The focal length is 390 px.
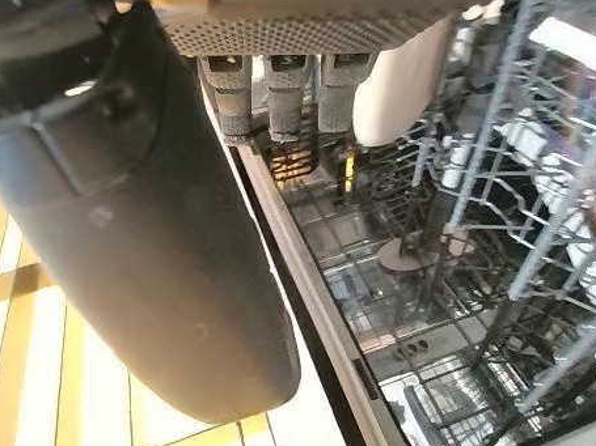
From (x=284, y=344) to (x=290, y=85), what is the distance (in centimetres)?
9.3

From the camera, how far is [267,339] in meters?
0.08

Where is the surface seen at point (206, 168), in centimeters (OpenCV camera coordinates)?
(-1.4, -0.9, 6.0)

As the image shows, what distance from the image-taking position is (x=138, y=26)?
0.163ft

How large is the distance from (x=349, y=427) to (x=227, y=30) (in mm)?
301

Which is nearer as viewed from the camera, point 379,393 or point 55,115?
point 55,115

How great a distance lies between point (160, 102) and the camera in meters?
0.05

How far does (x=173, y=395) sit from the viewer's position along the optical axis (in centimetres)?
8.3

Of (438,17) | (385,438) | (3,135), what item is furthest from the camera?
(385,438)

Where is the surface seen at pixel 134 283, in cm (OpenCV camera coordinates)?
(-2.5, 0.9, 5.9)

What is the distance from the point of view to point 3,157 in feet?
0.15

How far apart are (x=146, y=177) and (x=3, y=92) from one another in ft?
0.06

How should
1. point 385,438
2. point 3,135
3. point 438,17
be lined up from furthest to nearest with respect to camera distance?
point 385,438 → point 438,17 → point 3,135

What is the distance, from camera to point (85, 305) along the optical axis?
6.2 centimetres

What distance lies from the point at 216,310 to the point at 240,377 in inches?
0.84

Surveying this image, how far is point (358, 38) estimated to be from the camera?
8.6 cm

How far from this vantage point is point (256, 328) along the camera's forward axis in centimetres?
7.8

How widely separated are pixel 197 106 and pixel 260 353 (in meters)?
0.05

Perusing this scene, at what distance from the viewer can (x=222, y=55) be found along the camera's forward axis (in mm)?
102

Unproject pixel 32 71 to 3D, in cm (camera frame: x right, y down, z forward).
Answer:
(-3.2, -1.8, 4.4)

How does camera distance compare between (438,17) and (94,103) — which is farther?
(438,17)

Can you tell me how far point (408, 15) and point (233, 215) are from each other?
4.3 cm
